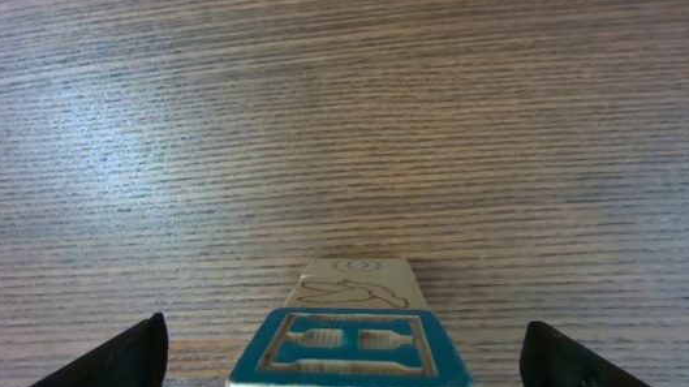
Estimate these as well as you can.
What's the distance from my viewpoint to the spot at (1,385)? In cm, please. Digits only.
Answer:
15.1
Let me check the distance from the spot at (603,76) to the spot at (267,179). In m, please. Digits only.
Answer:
0.115
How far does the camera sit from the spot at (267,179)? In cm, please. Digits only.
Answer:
14.3
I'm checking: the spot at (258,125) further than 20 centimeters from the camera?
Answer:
no
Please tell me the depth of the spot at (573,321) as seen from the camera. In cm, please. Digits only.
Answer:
13.8
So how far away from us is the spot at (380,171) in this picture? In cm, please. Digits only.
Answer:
14.0
